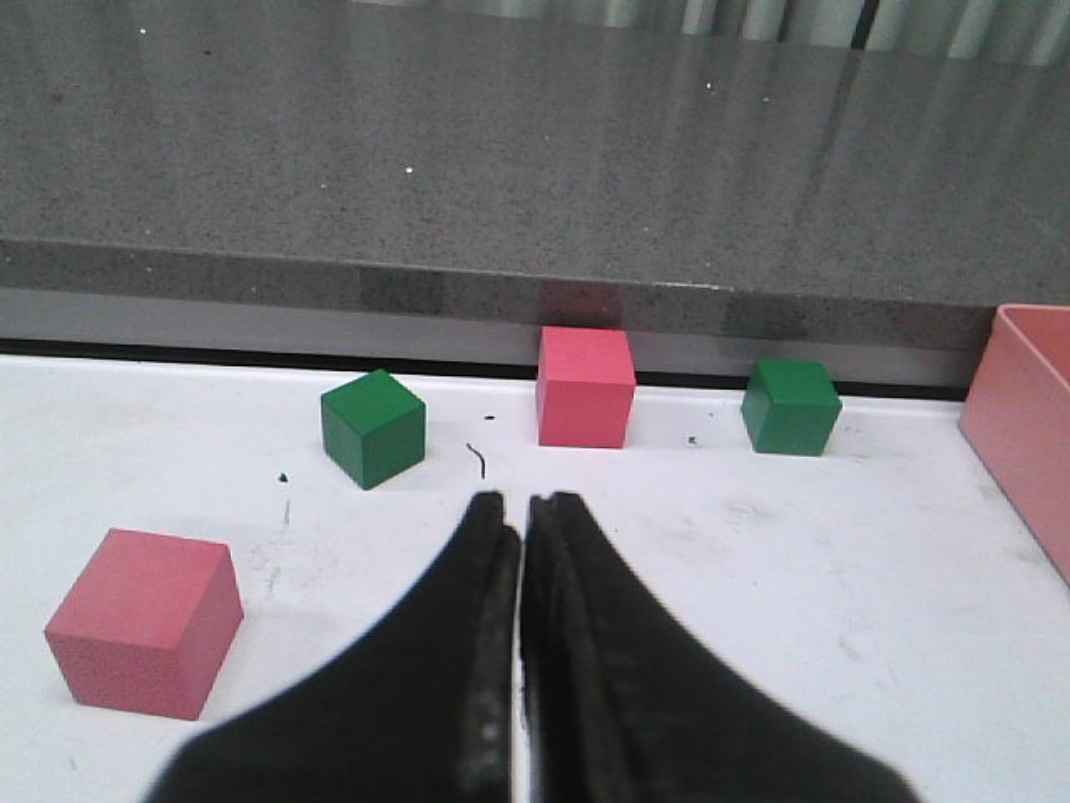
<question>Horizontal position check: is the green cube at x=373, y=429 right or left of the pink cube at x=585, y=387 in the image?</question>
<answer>Left.</answer>
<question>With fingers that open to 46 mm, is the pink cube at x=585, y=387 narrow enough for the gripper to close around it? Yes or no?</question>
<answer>No.</answer>
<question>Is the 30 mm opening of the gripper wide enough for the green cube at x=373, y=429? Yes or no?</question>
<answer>No.</answer>
